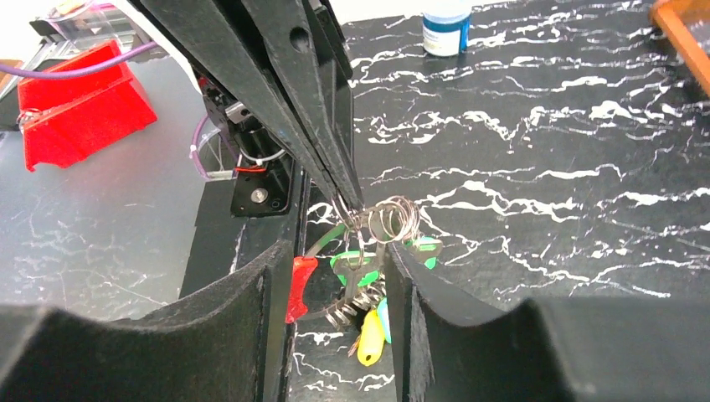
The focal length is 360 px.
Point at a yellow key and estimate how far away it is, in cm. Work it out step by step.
Position in the image: (371, 347)
Opposite edges: (367, 366), (377, 315)
Span in the image = sqrt((377 - 367)^2 + (366 - 315)^2) = 52 px
True span ≈ 4.3 cm
Depth = focal length * true span / span in the image = 360 * 4.3 / 52 = 29.8 cm
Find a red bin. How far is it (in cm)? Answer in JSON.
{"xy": [95, 109], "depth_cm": 47.5}
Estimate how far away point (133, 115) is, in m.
0.511
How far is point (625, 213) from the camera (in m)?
0.351
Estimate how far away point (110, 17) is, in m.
0.680
